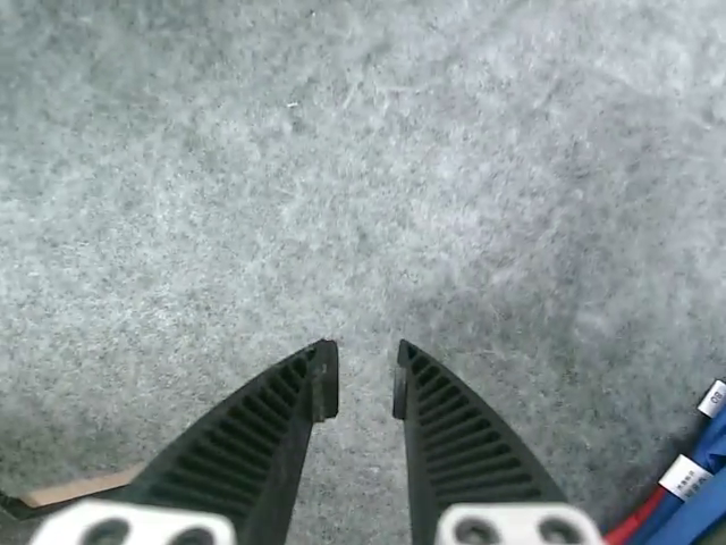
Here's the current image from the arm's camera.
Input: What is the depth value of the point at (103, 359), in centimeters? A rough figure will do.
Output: 17
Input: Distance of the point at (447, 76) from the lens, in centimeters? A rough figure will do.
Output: 17
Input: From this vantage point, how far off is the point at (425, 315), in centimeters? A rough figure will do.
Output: 18
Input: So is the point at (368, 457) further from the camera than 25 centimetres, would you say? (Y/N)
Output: N
